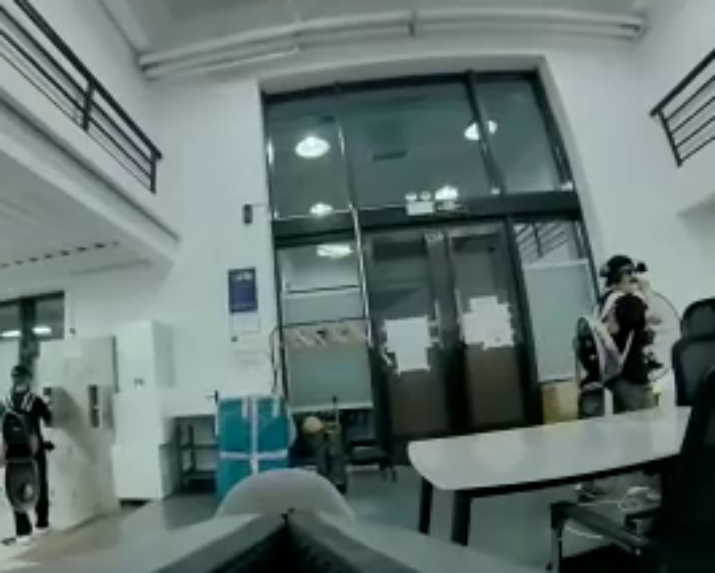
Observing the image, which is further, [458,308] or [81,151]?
[458,308]

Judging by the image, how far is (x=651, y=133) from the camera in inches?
168.96

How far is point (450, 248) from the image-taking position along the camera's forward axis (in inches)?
167.92

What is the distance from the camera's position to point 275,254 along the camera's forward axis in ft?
13.578

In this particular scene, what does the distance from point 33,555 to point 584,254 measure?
566.9 centimetres

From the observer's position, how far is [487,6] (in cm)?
430.9

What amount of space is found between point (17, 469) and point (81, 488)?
716 millimetres

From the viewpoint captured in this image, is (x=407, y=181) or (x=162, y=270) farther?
(x=407, y=181)

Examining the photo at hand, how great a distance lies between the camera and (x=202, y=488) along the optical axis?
10.737ft

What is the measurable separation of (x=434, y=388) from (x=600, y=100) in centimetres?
386.3

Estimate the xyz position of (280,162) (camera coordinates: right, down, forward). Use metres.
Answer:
(-0.840, -1.408, 4.453)

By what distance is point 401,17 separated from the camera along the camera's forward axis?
13.467 ft

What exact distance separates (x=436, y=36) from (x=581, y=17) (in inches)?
70.66

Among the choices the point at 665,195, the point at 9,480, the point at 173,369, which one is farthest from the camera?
the point at 665,195

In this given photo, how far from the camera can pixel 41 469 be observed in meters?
2.489

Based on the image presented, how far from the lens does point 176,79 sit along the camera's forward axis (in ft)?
14.429

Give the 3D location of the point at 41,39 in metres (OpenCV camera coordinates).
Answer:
(-2.272, -1.923, 2.244)

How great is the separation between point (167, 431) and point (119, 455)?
1.605 feet

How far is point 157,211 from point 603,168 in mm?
4624

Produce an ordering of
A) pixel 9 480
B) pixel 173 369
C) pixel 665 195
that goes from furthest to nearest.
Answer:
pixel 665 195 > pixel 173 369 > pixel 9 480

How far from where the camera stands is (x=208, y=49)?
13.230 feet

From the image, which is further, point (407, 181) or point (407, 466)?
point (407, 181)

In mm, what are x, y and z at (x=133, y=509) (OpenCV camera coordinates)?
(-1860, 1902, 2816)
